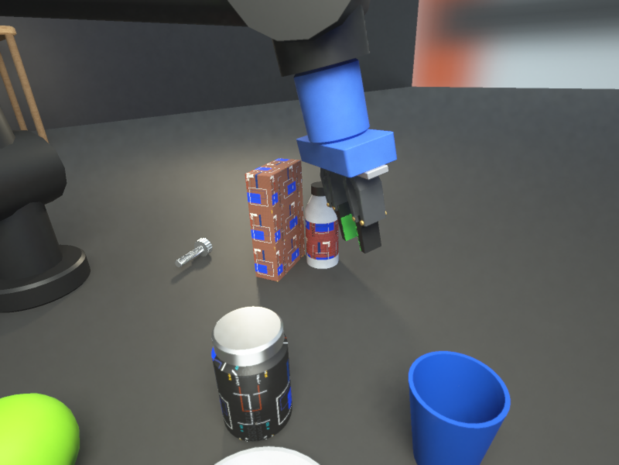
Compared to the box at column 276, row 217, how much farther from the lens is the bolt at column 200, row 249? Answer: 9.8 cm
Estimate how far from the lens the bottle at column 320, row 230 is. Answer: 52.4 cm
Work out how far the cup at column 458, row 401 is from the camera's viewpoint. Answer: 28.5 cm
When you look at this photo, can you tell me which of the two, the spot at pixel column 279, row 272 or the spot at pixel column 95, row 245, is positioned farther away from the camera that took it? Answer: the spot at pixel column 95, row 245
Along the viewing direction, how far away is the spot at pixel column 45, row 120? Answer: 205.5 cm
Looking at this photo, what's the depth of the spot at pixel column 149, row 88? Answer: 241.5 cm
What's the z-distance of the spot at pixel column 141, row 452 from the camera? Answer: 29.4 cm
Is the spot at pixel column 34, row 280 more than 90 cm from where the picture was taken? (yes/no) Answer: no
